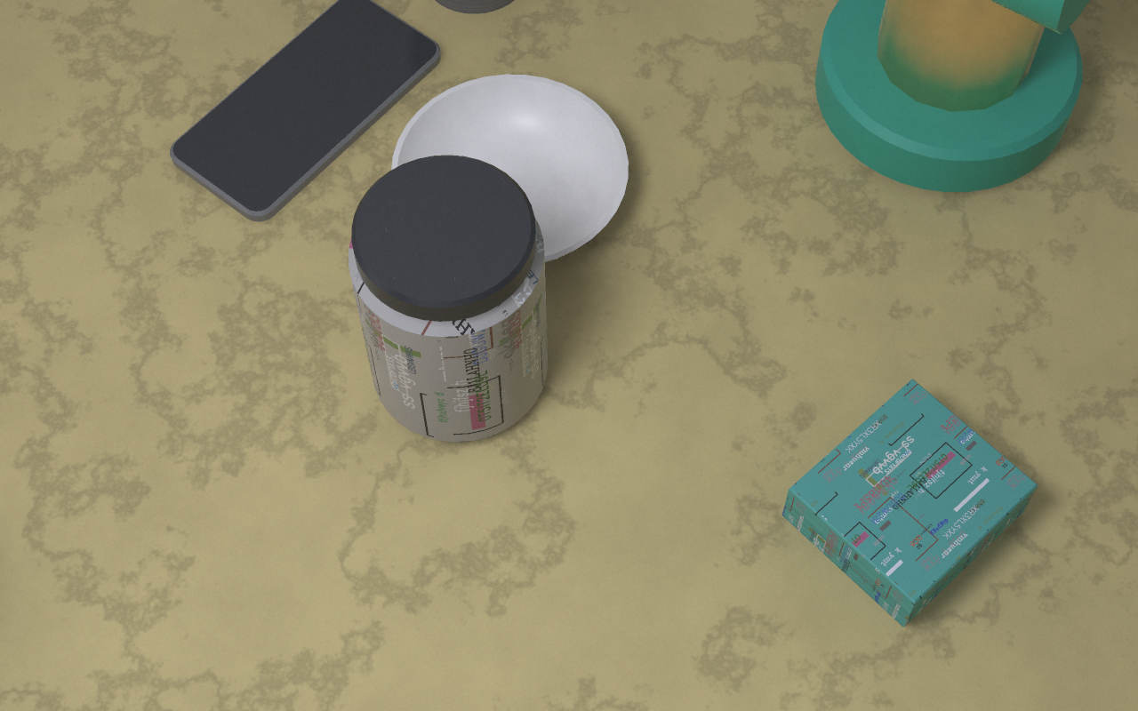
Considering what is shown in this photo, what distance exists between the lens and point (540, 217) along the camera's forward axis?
869mm

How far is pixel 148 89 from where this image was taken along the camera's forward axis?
3.007ft

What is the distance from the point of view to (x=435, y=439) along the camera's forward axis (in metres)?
0.802

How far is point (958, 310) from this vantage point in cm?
84.4

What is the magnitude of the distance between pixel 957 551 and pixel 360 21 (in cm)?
43.5

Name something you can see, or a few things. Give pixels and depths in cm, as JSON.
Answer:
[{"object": "phone", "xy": [304, 107], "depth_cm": 90.0}, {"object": "jar", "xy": [451, 297], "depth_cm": 70.3}]

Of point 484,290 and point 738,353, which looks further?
point 738,353

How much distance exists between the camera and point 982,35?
0.812m

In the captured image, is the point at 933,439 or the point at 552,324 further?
the point at 552,324

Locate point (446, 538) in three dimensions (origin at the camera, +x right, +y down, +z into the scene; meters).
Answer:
(-0.057, 0.085, 0.784)

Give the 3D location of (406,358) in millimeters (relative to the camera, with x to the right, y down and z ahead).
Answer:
(-71, 1, 740)

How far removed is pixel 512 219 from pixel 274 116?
0.753 feet

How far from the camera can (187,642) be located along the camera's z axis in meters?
0.759

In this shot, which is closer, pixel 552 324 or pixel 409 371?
pixel 409 371

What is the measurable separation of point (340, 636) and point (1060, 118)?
1.461 ft

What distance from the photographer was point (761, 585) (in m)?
0.771

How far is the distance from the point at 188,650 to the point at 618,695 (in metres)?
0.194

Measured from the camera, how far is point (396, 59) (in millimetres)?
916
